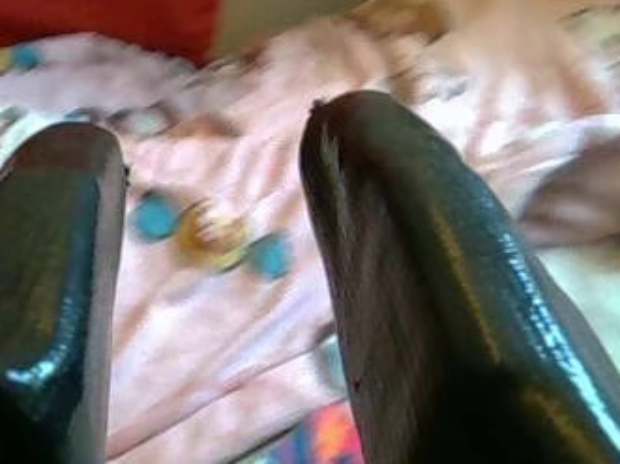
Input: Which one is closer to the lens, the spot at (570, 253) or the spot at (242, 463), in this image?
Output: spot at (242, 463)
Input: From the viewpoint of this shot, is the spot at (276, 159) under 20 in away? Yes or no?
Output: no
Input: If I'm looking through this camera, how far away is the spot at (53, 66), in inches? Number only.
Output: 31.1
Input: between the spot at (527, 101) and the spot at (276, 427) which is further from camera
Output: spot at (527, 101)
